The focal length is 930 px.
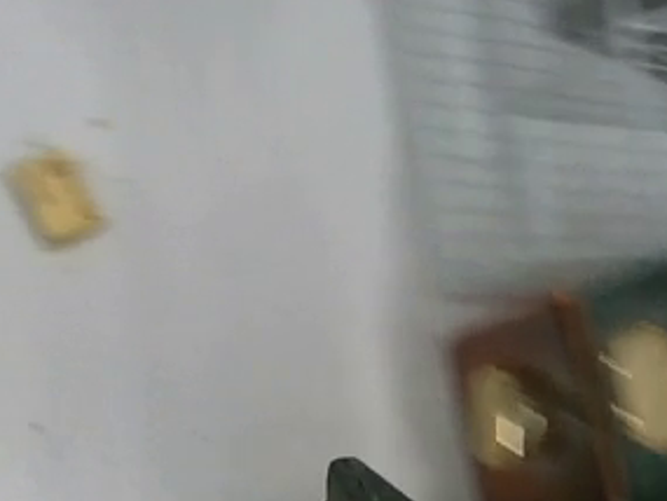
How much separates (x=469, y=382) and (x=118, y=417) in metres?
0.15

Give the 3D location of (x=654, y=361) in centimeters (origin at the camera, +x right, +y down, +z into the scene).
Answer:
(9.9, 3.6, 30.6)

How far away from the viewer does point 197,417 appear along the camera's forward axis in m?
0.35

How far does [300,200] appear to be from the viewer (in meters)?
0.40

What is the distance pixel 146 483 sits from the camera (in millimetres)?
330

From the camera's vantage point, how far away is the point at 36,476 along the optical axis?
12.22 inches

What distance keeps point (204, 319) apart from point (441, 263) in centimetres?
11.9

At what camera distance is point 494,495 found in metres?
0.39

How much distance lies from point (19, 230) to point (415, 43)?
216 millimetres

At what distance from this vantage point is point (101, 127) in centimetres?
36.6

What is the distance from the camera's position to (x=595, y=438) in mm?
344

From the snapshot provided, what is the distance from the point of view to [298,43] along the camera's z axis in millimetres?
427

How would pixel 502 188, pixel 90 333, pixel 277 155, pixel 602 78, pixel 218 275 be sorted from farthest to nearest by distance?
pixel 602 78, pixel 502 188, pixel 277 155, pixel 218 275, pixel 90 333

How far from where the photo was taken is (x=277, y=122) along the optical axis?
408 millimetres

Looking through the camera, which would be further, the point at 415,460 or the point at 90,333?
the point at 415,460

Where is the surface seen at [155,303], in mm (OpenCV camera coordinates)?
(-69, 20, 354)

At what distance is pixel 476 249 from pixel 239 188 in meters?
0.12

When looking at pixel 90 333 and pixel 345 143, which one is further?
pixel 345 143

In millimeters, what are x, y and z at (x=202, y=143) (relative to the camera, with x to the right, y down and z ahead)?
(-55, -44, 387)

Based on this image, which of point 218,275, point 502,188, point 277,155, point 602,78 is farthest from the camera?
point 602,78

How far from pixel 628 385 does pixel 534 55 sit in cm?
23.1

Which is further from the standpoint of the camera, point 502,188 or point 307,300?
point 502,188

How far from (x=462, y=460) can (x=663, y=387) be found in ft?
0.39
